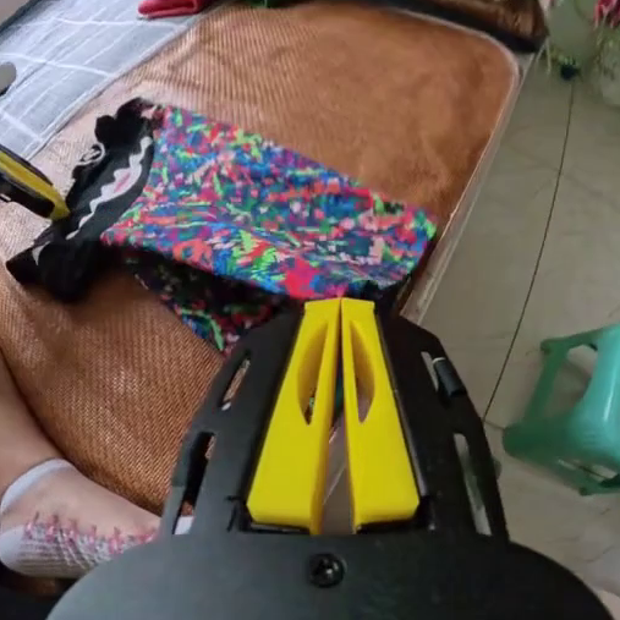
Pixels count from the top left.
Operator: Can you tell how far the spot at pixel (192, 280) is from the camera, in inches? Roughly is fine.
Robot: The depth is 16 in.
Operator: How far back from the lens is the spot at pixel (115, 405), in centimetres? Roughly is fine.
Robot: 37 cm or so.
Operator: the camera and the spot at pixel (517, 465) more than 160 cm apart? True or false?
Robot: false
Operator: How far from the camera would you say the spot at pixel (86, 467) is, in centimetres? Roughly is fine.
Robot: 34 cm.
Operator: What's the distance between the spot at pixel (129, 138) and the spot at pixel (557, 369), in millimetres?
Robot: Straight line: 1156 mm.
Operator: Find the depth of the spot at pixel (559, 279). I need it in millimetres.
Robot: It's roughly 1009 mm from the lens.
